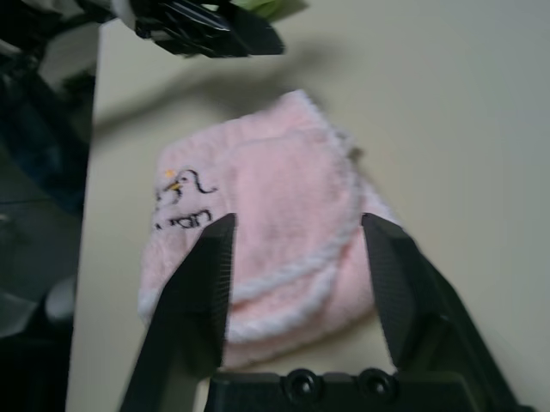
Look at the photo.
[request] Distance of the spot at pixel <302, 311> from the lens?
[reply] ~17.4 cm
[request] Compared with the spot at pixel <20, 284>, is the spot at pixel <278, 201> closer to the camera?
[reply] yes
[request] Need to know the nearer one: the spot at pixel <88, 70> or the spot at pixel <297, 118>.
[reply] the spot at pixel <297, 118>
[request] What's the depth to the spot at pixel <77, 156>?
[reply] ~120.7 cm
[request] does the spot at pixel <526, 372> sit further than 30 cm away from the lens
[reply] no
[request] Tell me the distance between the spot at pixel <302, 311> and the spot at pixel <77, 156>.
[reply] ~127.4 cm
